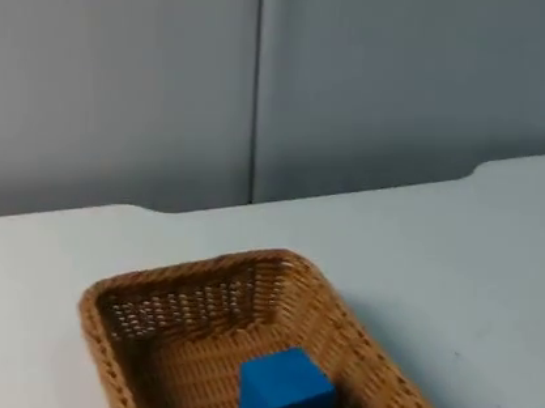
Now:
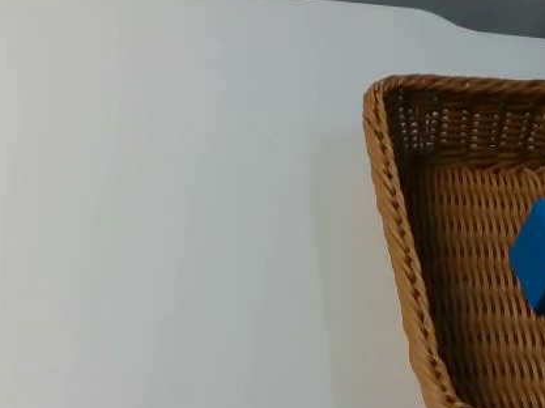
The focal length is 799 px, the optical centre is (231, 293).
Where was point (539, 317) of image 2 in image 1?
out of view
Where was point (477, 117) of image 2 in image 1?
[183, 297]
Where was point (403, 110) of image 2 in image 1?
[118, 307]
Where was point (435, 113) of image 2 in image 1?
[146, 302]
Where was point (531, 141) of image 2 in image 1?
[234, 305]
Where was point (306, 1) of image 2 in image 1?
[16, 220]
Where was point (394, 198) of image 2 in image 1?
[121, 395]
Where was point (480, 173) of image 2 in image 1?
[200, 343]
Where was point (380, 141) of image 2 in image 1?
[100, 344]
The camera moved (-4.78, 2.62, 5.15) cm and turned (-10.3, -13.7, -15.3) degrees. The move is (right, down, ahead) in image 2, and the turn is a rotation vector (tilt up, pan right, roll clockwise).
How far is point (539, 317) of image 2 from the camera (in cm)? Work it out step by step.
Match in image 1: out of view, so can't triangulate
Depth by eye ≈ 50.7 cm
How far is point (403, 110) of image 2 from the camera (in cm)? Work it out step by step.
Match in image 1: (118, 307)
Lens distortion: small
With the camera's turn undone = (118, 307) rotated by (10.3, 13.7, 15.3) degrees = (328, 158)
Disparity in x = 328 - 403 = -75 px
Pixels from centre = 328 - 231 = 97 px
Depth = (focal length * move right - pixels from centre * move ahead) / disparity = (799 * (-4.78) - 97 * 5.15) / (-75) = (-3819.22 - 499.55) / (-75) = -4318.77 / (-75) = 57.6 cm
